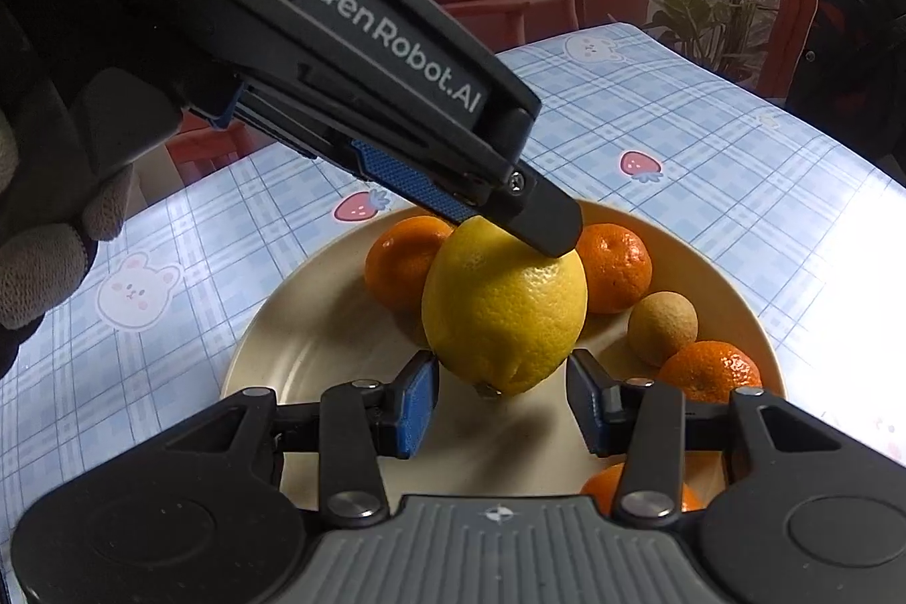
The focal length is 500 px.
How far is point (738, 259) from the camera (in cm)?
22.5
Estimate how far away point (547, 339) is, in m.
0.134
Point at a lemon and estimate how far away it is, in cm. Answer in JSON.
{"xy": [500, 308], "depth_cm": 13.2}
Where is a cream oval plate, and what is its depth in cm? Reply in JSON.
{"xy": [318, 334], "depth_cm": 18.7}
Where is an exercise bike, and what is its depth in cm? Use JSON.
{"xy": [858, 86], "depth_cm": 80.5}
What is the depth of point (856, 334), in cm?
18.6
